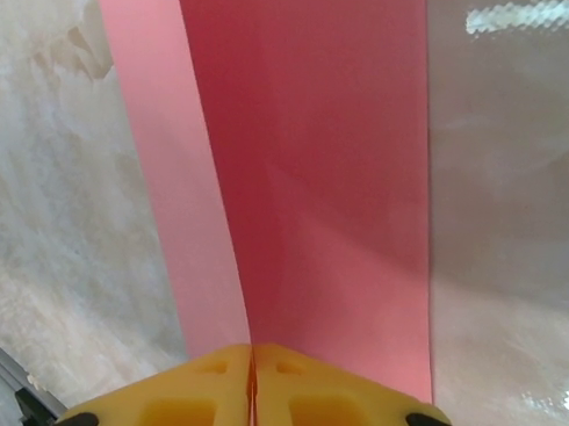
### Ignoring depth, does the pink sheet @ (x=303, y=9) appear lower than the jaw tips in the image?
no

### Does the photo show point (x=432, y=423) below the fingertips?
yes

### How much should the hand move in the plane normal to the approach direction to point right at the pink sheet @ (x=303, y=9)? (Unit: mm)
right 9 millimeters, up 66 millimeters

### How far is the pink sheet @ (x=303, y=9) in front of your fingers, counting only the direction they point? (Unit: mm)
21 millimeters

